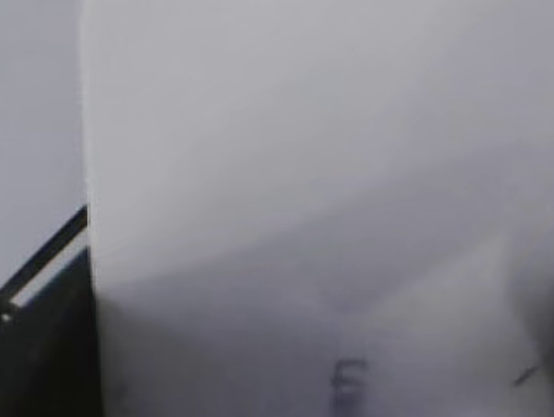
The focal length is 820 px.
Q: How far off is the eraser located at column 334, row 135 from whoever took this picture?
A: ~9.8 centimeters.
Q: What distance is the spot at column 306, row 234 from the camera at?
A: ~10.1 centimeters.
Q: Need depth of the spot at column 276, row 145 from the camera.
A: ~9.9 centimeters.
Q: Using depth, how far is the spot at column 507, row 157 from the spot at column 311, row 342?
A: ~3.3 centimeters.
Q: camera to the spot at column 103, row 369 distance pls
A: ~10.6 centimeters.
Q: Tell me the distance from the viewpoint to the spot at column 534, row 216.
A: ~10.0 centimeters.
Q: Estimate, in the real 3D scene, the distance from the eraser located at column 334, row 135 to the spot at column 250, row 288.
A: ~2.1 centimeters.
